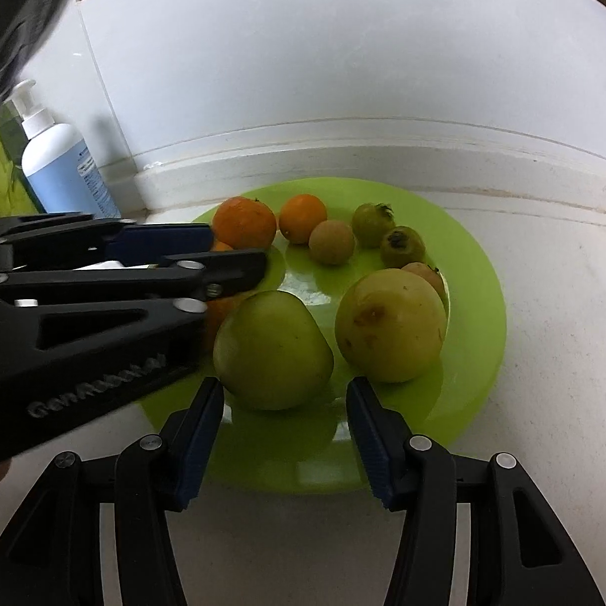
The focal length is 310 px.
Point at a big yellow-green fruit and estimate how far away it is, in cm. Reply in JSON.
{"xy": [273, 357], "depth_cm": 10.6}
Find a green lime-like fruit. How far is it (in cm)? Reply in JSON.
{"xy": [373, 220], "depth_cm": 17.5}
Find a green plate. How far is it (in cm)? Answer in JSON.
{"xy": [301, 449], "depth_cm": 11.6}
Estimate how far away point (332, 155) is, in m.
0.233
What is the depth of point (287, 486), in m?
0.102
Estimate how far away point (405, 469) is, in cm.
6.8
